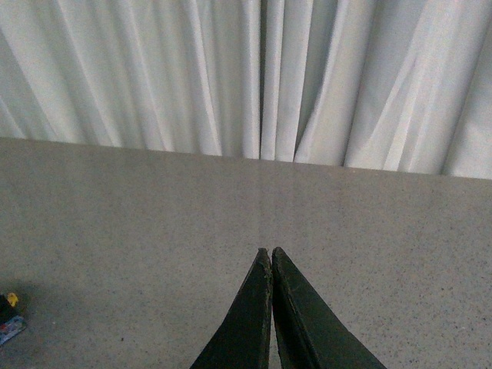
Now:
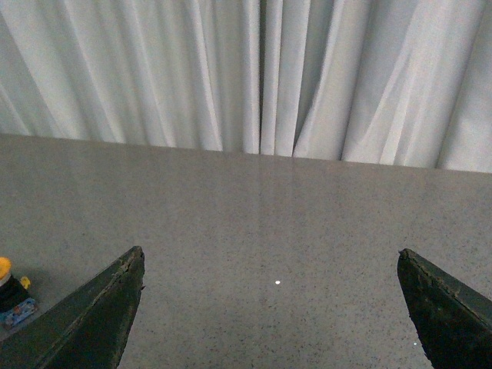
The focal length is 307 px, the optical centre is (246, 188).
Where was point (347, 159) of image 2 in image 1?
[349, 165]
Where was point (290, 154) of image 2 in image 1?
[291, 160]
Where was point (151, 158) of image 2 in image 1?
[148, 163]
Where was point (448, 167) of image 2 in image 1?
[454, 173]
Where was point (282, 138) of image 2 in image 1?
[283, 143]
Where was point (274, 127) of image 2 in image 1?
[274, 132]
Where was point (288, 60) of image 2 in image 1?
[290, 63]
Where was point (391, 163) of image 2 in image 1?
[395, 169]
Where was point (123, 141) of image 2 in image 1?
[120, 144]
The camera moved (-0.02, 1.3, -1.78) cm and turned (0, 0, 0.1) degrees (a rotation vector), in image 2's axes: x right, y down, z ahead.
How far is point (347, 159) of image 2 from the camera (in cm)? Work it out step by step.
Match in image 1: (349, 165)
Lens distortion: small
Corrected for the turn = (349, 165) rotated by (0, 0, -0.1) degrees = (349, 165)
Shift in y = 165 - 159 = 6 px, too small to triangulate
Estimated depth ~ 62.9 cm
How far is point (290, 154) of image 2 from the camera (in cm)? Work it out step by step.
Match in image 1: (291, 160)
Lens distortion: small
Corrected for the turn = (291, 160) rotated by (0, 0, -0.1) degrees = (291, 160)
Shift in y = 160 - 154 = 6 px, too small to triangulate
Estimated depth ~ 65.9 cm
